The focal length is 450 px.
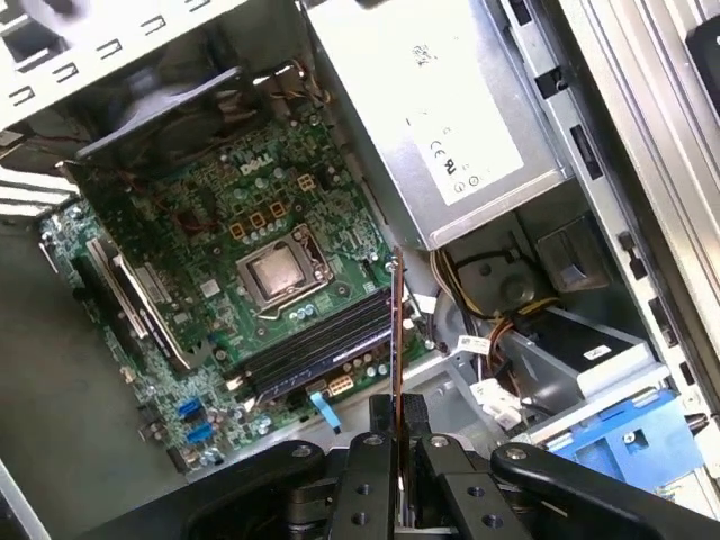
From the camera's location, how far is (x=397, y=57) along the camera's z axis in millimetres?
211

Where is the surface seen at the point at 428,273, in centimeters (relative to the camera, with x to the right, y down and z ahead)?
(5.6, -0.1, 37.4)

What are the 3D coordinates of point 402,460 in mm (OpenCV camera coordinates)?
(13, 56, 135)

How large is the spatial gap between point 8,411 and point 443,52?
0.31 metres

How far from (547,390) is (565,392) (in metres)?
0.04

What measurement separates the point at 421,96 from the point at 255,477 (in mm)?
182

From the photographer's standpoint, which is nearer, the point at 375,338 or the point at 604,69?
the point at 604,69

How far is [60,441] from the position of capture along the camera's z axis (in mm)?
283

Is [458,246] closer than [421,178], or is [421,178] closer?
[421,178]

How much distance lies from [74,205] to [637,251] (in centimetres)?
39.3

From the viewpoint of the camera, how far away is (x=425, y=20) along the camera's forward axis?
0.21 metres

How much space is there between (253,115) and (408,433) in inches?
8.80

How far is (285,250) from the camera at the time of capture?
357 mm

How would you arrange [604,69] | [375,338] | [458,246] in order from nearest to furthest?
[604,69], [375,338], [458,246]

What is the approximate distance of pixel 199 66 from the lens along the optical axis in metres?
0.21

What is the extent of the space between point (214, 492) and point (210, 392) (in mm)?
302

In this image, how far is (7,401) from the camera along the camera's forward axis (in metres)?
0.26

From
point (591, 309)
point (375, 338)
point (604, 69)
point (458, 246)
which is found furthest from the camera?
point (458, 246)

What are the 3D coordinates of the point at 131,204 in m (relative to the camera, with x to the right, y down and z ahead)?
(-0.175, -0.054, 0.337)

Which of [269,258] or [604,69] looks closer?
[604,69]

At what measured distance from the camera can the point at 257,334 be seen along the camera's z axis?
0.37 m

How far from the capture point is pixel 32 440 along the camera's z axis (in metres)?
0.27

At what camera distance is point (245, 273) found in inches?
14.10
